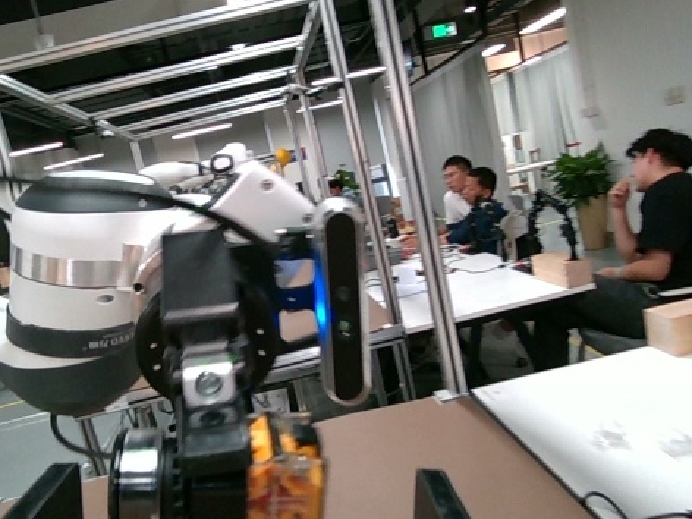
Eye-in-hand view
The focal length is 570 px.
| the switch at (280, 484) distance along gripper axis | 3.5 inches |
